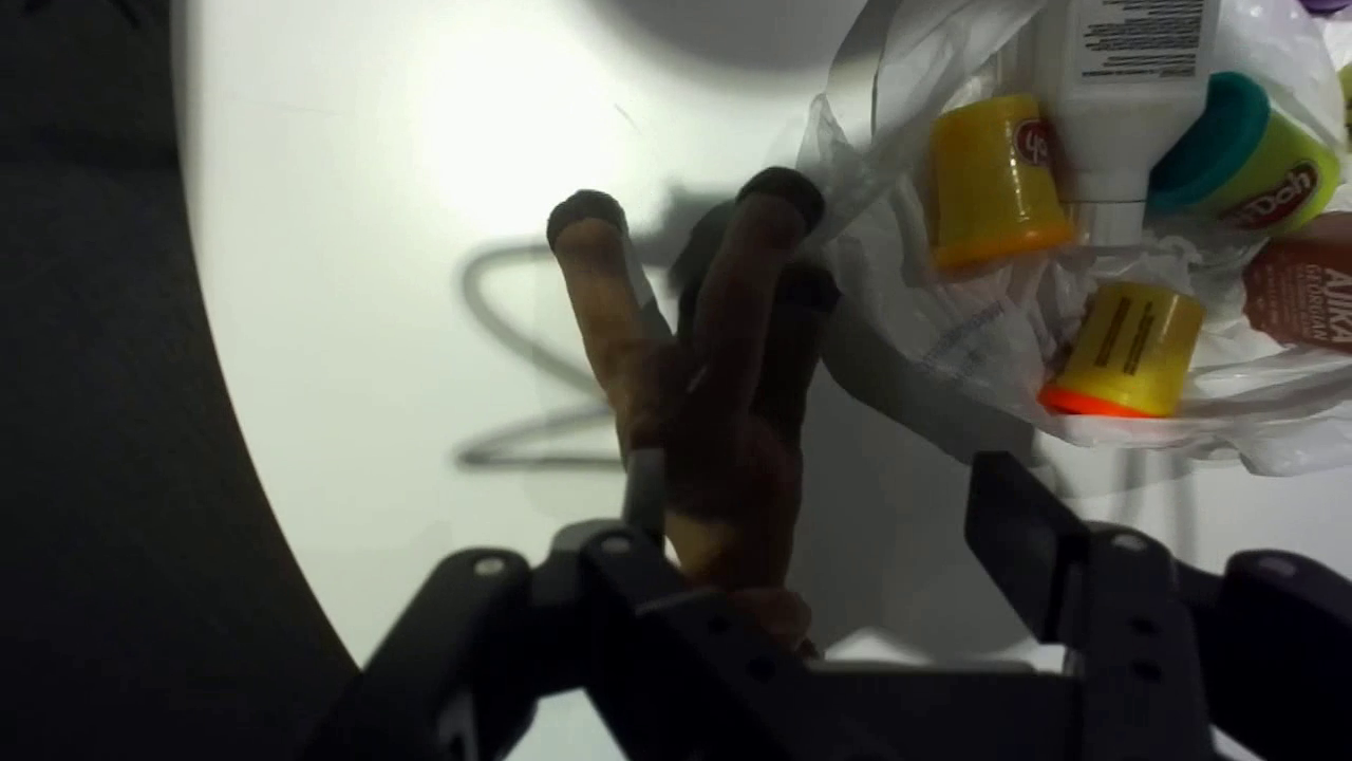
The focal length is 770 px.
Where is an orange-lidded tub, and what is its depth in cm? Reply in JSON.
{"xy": [1130, 344], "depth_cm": 30.4}
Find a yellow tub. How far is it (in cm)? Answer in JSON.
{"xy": [993, 180], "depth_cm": 28.3}
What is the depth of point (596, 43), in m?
0.305
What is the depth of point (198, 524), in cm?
117.1
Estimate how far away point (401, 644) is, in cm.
9.7
